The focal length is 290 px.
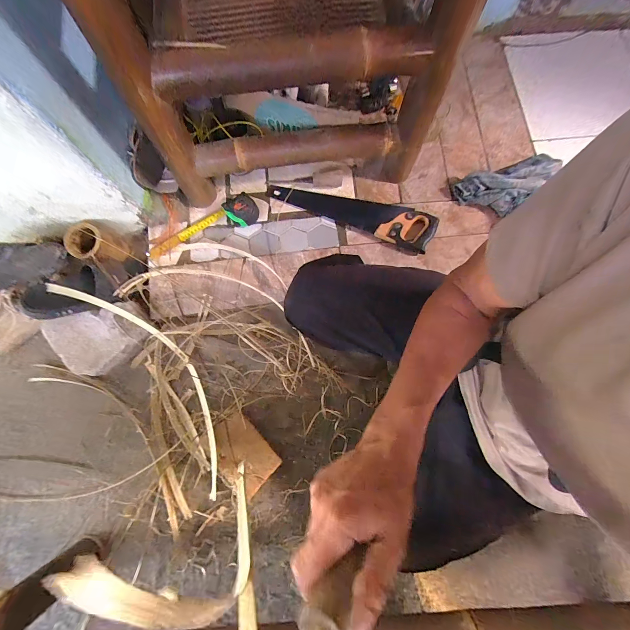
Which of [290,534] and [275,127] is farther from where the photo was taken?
[275,127]

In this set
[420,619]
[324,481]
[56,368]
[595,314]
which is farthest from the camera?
[56,368]

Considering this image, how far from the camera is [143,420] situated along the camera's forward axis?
699 mm

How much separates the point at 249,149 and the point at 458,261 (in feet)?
1.903

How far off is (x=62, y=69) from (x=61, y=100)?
6.5 centimetres

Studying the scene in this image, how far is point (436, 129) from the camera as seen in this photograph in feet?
2.573

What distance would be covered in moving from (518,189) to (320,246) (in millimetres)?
516

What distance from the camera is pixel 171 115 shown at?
0.533m

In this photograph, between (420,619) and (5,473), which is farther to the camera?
(5,473)

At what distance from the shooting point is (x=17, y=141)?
48.4cm

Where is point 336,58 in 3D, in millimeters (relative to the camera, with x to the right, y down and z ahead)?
(40, -472, 537)

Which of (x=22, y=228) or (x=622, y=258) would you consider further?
(x=22, y=228)

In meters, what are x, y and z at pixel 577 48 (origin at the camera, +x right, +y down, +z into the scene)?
(0.740, -0.749, 0.823)

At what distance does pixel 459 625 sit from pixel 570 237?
1.460ft

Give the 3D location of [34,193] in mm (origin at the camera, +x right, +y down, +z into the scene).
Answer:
(-577, -249, 601)

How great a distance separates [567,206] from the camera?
210mm

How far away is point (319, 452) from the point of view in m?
0.698

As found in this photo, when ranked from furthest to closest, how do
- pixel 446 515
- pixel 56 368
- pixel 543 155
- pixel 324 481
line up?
pixel 543 155, pixel 56 368, pixel 446 515, pixel 324 481

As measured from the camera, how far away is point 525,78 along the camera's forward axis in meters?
0.859

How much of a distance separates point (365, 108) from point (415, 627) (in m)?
1.057

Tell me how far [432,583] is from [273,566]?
13.81 inches

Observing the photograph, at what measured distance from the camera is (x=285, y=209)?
0.786m

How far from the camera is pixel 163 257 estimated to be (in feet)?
2.449
